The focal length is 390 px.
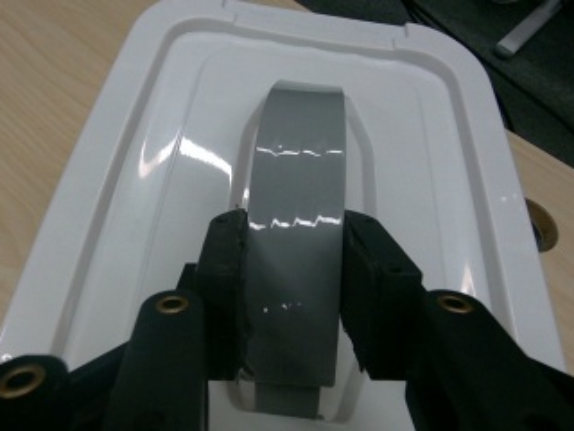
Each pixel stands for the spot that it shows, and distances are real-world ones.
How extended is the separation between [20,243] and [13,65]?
17.2cm

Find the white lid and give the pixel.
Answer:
[147, 180]

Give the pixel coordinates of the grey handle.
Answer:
(300, 196)

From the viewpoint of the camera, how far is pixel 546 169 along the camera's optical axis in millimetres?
352

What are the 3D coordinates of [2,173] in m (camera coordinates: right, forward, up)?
(-0.208, 0.268, 0.031)

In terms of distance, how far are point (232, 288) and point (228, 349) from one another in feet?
0.039

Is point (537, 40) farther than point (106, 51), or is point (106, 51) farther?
point (537, 40)

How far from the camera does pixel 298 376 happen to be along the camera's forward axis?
0.298 feet

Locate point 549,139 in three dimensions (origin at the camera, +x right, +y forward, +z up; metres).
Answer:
(0.811, 1.266, 0.237)

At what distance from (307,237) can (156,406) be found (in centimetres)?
5.1

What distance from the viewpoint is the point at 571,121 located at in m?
1.319

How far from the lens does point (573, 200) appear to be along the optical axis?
0.341 metres

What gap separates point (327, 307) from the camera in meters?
0.089

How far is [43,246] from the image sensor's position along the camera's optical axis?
132 mm

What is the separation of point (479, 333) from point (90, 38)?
0.394m

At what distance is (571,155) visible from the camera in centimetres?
124.6

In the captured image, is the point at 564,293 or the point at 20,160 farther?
the point at 564,293

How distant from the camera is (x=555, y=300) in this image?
0.292m

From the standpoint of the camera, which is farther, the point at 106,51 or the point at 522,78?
the point at 522,78
